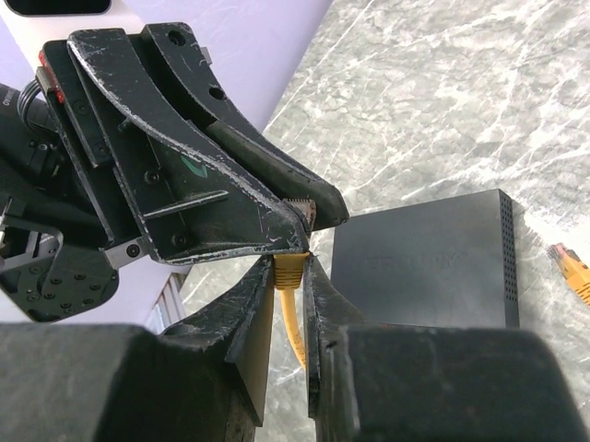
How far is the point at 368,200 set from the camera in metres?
0.379

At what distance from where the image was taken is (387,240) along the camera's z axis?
1.036ft

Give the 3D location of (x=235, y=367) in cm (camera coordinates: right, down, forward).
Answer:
(-1.2, 2.6, 6.3)

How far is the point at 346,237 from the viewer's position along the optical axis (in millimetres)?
354

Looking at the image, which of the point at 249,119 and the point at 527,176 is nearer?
the point at 527,176

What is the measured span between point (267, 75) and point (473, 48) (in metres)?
0.350

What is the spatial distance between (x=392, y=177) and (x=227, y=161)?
0.264 meters

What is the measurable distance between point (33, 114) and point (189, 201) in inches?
4.75

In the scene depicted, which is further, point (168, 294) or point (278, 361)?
point (168, 294)

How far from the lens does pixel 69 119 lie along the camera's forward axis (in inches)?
5.92

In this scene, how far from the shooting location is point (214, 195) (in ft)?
0.444

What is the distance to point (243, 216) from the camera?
0.130 meters

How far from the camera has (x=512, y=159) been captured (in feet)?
0.914

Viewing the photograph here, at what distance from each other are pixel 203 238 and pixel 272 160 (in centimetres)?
5.1

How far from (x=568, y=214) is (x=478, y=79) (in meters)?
0.145

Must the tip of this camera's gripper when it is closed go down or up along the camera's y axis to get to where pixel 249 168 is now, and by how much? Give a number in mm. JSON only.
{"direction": "up", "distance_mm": 38}

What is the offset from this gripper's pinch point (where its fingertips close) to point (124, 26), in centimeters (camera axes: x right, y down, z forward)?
(-7.6, -10.8, 1.7)

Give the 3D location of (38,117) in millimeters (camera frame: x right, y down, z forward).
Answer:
(-143, -55, 195)

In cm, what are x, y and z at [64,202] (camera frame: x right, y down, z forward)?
(-14.9, -1.1, 22.6)

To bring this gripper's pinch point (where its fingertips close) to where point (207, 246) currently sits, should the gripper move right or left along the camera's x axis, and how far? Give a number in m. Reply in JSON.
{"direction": "left", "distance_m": 0.035}

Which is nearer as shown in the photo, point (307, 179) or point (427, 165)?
point (307, 179)

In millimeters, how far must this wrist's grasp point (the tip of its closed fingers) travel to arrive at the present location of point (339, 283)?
205

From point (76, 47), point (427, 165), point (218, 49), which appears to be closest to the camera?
point (76, 47)

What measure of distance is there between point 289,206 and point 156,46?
97 millimetres

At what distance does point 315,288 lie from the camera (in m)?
0.105

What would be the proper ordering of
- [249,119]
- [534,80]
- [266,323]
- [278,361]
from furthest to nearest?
[249,119] → [278,361] → [534,80] → [266,323]

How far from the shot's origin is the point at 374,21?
1.472ft
